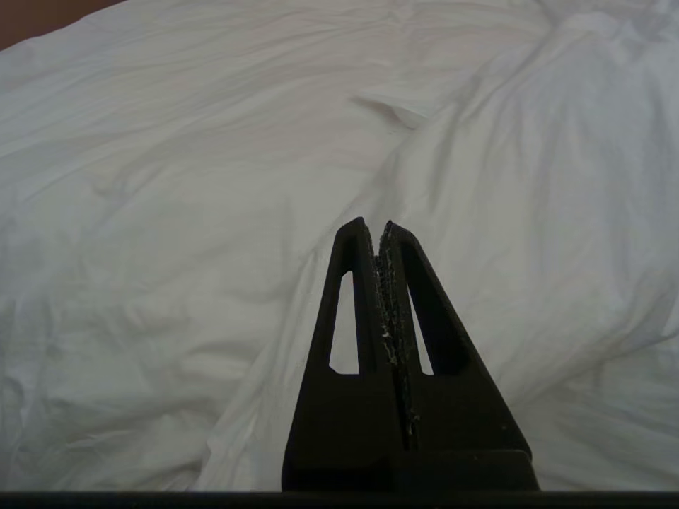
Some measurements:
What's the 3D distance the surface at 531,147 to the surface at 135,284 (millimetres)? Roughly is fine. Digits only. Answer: 360
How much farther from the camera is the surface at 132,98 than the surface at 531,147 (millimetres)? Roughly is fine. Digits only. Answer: 274
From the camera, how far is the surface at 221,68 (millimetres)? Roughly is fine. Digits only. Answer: 776
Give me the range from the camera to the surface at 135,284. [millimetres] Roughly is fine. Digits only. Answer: 406
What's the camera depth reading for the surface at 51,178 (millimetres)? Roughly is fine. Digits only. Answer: 483
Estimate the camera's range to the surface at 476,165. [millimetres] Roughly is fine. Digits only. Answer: 385
